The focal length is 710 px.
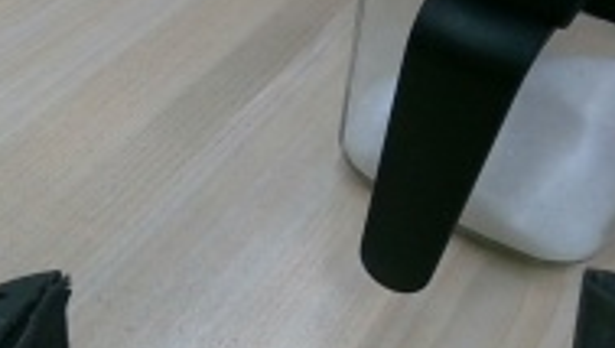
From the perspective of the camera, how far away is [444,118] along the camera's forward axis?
0.116 meters

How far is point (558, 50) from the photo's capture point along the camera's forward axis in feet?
0.419

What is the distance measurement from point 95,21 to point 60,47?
0.016m

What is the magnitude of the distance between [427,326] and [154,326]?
0.062 meters

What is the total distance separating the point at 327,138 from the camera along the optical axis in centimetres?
19.8

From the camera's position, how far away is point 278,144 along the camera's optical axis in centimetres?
19.5

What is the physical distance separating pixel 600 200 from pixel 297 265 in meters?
0.068

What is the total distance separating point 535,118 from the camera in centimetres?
14.1

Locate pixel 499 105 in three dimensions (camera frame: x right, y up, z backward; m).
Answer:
(0.029, 0.010, -0.111)

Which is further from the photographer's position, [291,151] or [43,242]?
[291,151]

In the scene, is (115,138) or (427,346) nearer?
(427,346)

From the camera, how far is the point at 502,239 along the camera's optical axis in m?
0.167

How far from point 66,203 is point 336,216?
0.224 feet

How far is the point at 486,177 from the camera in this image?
0.156 meters

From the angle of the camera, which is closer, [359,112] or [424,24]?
[424,24]

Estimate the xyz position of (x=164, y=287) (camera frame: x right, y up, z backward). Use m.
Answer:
(-0.033, -0.027, -0.161)

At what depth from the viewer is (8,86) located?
204 millimetres

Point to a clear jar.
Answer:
[558, 144]
